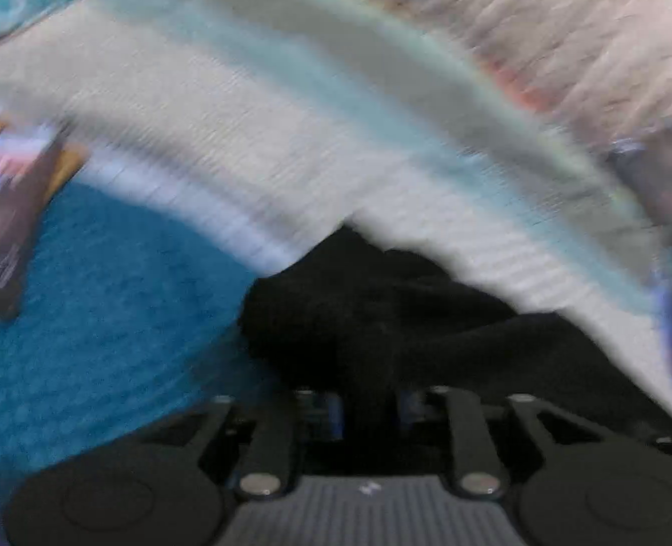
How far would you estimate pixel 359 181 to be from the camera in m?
0.41

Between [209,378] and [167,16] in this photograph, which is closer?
[209,378]

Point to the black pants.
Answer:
[410, 321]

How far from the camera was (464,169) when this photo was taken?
565mm

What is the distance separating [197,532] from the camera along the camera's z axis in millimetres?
44

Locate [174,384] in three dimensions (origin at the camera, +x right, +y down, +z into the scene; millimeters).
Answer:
(-88, 59, 181)

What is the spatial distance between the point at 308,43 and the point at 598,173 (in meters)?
0.81

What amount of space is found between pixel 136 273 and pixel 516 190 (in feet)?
2.02

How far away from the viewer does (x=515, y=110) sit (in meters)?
0.71

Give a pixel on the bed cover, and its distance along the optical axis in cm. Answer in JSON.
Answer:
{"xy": [241, 152], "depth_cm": 33.0}

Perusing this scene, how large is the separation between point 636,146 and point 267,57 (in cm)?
143.8

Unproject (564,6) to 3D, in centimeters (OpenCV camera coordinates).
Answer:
(75.6, -94.3, 85.1)

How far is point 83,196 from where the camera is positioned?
0.22 metres

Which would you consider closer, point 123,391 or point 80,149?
point 123,391

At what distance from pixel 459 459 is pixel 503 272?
1.399 feet

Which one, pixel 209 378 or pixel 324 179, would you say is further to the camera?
pixel 324 179

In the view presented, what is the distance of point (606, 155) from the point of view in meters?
1.19

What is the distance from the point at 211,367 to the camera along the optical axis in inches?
7.83

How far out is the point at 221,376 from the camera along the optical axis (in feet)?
0.65

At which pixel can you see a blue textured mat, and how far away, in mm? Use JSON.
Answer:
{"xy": [110, 321], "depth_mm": 181}
